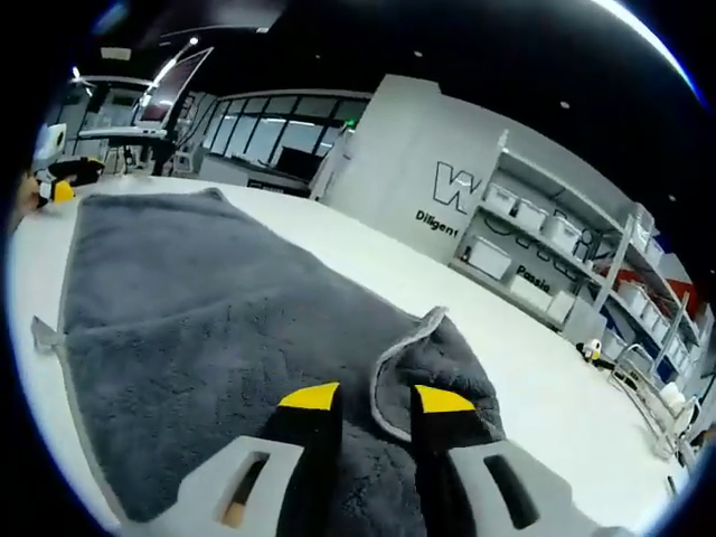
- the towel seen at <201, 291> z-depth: 16.1 cm
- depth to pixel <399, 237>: 273.9 cm
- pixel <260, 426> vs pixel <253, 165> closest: pixel <260, 426>
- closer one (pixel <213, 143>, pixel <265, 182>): pixel <265, 182>
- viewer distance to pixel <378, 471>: 9.3 cm
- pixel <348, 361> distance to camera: 17.1 cm
